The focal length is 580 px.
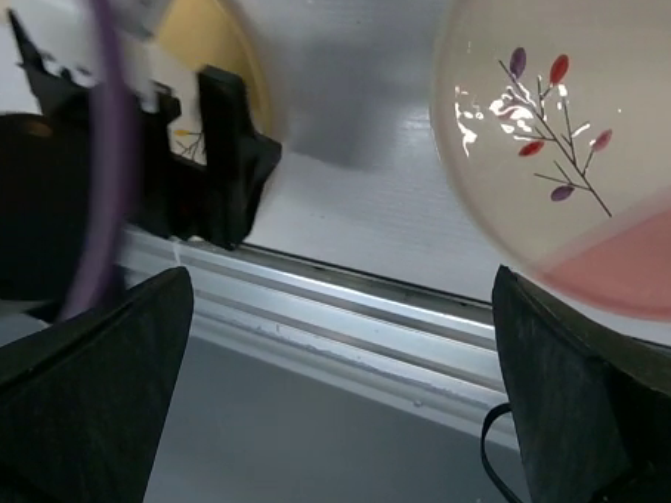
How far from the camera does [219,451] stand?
1.902ft

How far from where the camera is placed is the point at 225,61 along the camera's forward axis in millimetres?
374

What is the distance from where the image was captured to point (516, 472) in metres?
0.386

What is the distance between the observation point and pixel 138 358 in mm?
118

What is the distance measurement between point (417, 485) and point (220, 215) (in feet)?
0.880

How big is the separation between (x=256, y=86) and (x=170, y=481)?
0.483 m

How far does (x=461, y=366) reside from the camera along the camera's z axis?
376 millimetres

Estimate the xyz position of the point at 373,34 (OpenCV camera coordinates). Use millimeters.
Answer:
(21, -120, 314)

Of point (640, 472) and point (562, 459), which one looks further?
point (562, 459)

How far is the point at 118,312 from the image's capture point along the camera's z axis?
11.2cm

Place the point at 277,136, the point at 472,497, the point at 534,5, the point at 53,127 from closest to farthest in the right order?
the point at 53,127 → the point at 534,5 → the point at 277,136 → the point at 472,497

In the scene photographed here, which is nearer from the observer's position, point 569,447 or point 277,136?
point 569,447

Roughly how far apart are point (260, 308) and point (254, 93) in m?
0.172

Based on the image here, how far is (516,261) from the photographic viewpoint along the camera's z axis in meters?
0.316

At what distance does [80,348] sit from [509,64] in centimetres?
24.3

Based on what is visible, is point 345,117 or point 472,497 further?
point 472,497

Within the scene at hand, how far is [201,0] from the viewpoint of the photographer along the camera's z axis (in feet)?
1.196

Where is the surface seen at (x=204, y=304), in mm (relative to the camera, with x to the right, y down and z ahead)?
(-110, 44, 498)

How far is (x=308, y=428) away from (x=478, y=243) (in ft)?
0.788

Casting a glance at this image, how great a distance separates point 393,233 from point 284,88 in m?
0.115

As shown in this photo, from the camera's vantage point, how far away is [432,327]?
37.7 cm

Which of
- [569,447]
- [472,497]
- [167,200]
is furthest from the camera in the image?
[472,497]

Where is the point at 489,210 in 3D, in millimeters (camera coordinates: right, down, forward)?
(85, -22, 313)
